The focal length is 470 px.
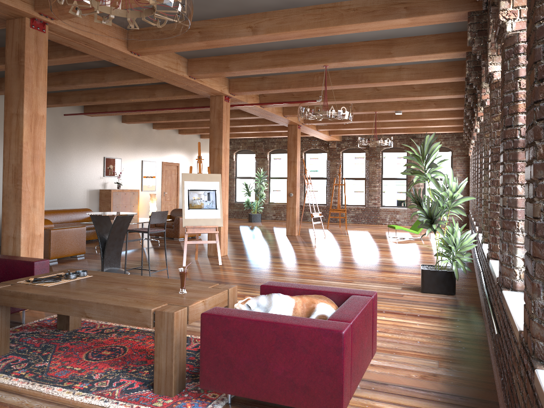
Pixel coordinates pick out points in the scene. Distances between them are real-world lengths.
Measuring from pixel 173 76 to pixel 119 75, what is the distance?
123cm

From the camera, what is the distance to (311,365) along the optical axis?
2517 mm

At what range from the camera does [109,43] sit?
19.4 feet

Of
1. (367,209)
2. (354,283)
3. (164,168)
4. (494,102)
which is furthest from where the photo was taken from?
(367,209)

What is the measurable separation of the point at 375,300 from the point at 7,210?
12.9ft

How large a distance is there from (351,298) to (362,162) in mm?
14576

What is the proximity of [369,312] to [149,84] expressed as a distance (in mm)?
7717

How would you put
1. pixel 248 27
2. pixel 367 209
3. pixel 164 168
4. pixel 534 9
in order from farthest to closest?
pixel 367 209
pixel 164 168
pixel 248 27
pixel 534 9

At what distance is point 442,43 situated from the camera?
614 centimetres

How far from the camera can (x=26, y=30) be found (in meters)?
4.92

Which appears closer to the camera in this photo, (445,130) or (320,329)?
(320,329)

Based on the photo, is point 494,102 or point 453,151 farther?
point 453,151

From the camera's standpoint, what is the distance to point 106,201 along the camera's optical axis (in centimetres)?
1262

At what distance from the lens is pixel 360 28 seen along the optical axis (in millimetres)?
5242

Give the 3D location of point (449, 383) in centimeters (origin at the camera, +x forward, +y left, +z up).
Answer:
(327, -123, -140)

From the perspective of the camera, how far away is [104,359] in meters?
3.56

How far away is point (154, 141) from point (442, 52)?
10.7 m

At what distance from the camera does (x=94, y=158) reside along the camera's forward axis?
41.1 ft

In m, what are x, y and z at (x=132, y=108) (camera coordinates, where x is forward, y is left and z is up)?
(11.58, 3.45, 1.81)

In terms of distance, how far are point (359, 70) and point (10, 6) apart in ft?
17.4

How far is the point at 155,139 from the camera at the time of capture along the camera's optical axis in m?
15.0

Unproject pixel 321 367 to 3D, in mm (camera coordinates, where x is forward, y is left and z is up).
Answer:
(2497, -261, -985)

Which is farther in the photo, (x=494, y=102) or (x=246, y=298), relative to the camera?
(x=494, y=102)
